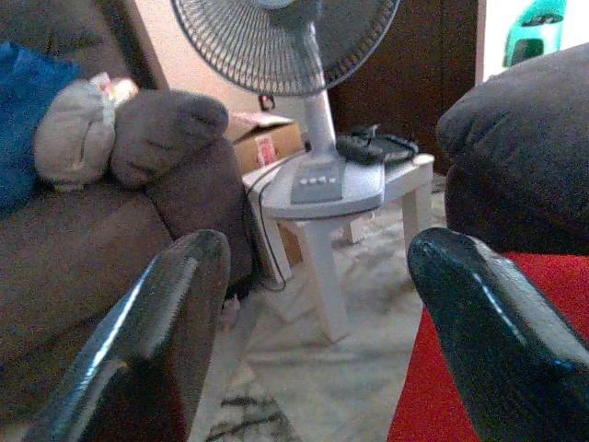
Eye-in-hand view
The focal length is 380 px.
What's the range from the camera to point (190, 137), in millimetres? Answer: 797
Determine the additional camera distance of point (198, 163) over point (437, 320). I need it in millimetres. Answer: 755
Work out how far point (493, 226) is from the camera's viewpoint. I need it in millimetres. Answer: 447
what's the real distance point (190, 137) to point (493, 226)
I need it in millimetres. Answer: 613
Estimate how far from the lens point (102, 200) is. I need it in millimetres. Answer: 802
